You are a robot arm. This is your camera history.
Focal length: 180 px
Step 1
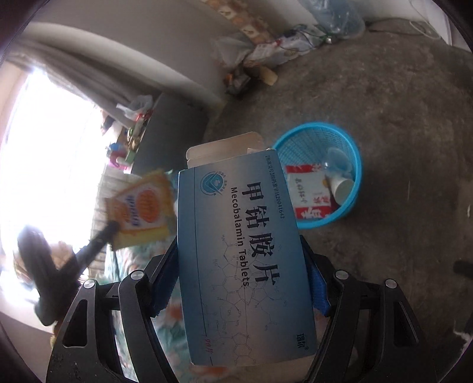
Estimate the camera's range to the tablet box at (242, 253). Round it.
3 in
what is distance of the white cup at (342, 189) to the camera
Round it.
17 in
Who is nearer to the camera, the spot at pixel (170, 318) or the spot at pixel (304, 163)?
the spot at pixel (170, 318)
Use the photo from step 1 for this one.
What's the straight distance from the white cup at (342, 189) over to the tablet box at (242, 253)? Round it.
17 in
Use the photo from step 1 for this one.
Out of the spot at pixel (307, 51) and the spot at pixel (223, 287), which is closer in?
the spot at pixel (223, 287)
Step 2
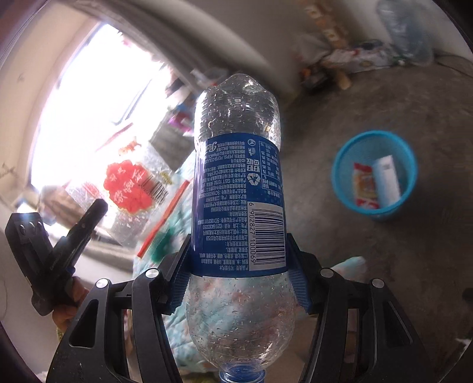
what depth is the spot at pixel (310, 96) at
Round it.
39 in
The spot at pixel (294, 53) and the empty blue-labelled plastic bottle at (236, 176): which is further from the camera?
the spot at pixel (294, 53)
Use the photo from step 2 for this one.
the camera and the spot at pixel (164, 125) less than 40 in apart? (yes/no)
no
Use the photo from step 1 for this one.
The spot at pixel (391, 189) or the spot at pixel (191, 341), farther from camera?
the spot at pixel (391, 189)
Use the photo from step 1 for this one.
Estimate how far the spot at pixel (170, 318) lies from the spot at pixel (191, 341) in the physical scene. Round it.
7 in
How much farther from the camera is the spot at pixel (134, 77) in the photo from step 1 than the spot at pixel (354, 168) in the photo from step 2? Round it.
18 in
